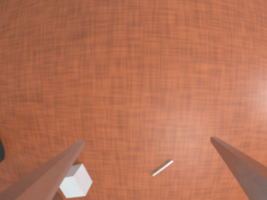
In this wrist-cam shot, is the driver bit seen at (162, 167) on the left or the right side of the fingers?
right

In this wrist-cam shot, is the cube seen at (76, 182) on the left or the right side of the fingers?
left

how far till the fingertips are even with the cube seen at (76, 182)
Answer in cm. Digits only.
8

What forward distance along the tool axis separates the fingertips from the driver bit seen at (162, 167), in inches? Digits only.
5

